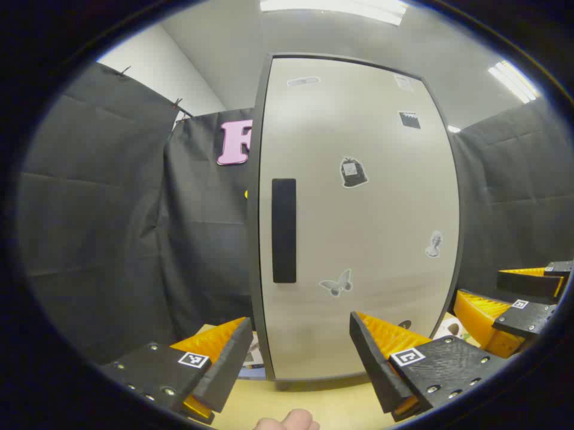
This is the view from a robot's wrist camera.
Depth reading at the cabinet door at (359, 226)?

Looks like 26.3 cm.

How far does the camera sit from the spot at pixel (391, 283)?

26.3 cm or so.

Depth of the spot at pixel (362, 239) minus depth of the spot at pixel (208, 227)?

I'd say -67.2 cm.

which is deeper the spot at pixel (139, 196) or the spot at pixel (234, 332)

The spot at pixel (139, 196) sits farther back.

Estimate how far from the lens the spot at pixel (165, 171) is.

The depth is 97.4 cm.

